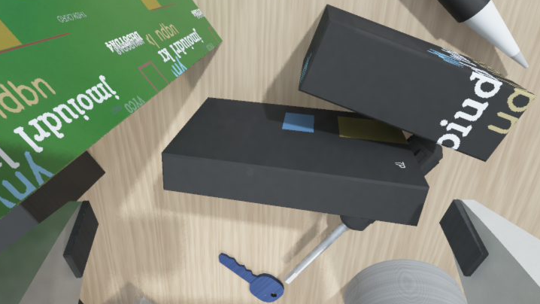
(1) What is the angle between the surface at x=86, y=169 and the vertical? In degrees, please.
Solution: 0
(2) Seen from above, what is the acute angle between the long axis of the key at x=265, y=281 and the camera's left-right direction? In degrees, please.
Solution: 39
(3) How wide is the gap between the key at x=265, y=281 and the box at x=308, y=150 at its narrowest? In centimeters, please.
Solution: 8.5
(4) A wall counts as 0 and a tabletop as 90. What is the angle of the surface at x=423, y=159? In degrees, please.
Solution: 82
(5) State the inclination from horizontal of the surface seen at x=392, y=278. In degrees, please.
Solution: 89
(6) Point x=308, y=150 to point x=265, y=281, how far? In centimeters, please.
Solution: 12.6
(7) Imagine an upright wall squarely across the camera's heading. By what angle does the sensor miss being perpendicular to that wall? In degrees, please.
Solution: 27
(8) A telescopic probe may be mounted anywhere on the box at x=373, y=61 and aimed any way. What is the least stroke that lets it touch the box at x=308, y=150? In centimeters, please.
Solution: 0.9
